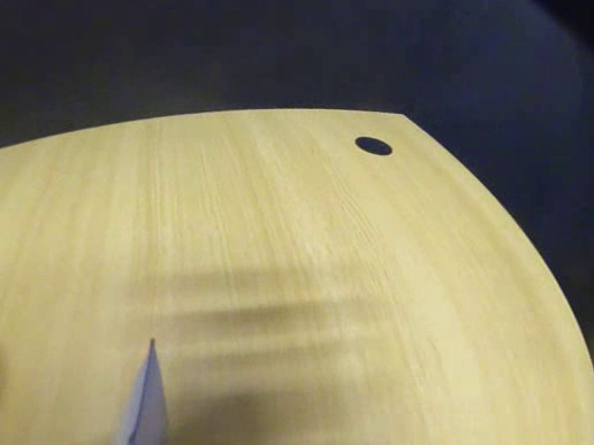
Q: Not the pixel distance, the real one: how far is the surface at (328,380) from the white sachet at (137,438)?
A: Best guess: 18.6 centimeters.
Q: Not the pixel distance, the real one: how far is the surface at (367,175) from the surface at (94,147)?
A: Best guess: 38.3 centimeters.
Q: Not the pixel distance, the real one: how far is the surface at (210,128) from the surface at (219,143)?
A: Best guess: 5.5 centimeters.
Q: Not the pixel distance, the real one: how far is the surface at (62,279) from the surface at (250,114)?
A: Best guess: 41.5 centimeters.
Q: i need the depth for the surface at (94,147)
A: Roughly 48.2 centimeters.
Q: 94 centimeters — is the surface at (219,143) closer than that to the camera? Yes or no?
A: Yes.
